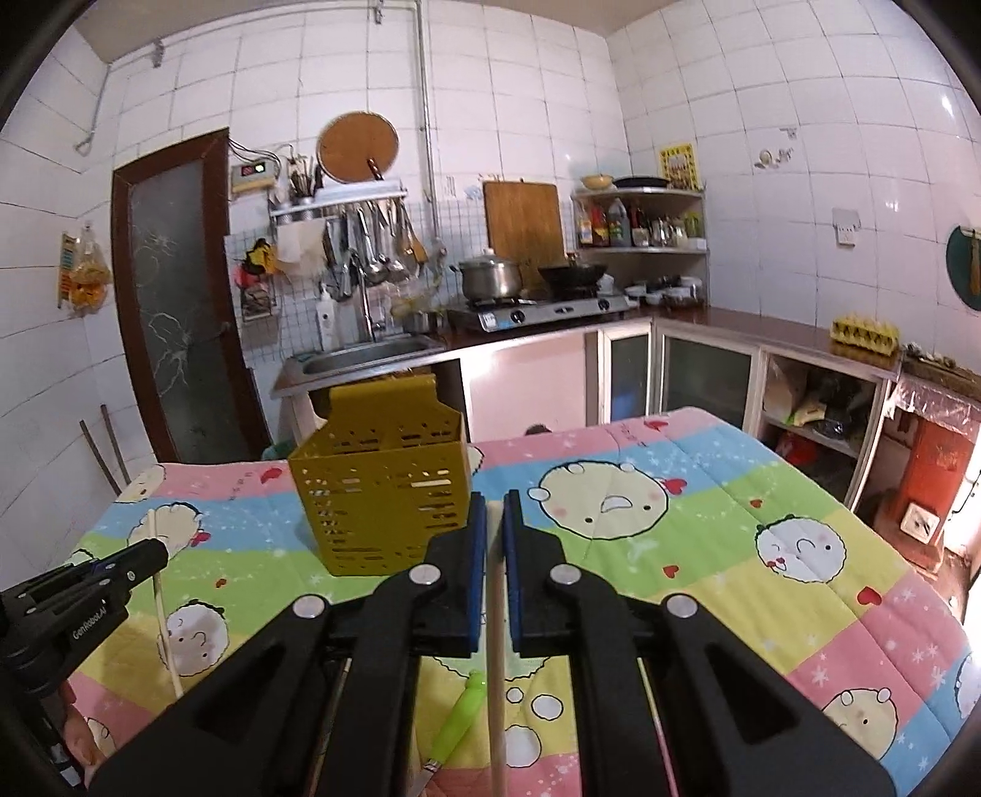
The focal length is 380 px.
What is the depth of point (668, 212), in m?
1.733
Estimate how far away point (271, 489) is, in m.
0.453
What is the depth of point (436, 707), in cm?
19.1
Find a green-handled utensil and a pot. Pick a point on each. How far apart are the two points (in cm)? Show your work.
Green-handled utensil: pixel (468, 704), depth ~ 18.7 cm
Pot: pixel (492, 278), depth ~ 136.8 cm
Offset across the image ~ 66.3 cm
Depth offset = 136.8 - 18.7 = 118.1 cm
Total distance = sqrt(offset across the image**2 + depth offset**2) = sqrt(66.3**2 + 118.1**2) = 135.4 cm
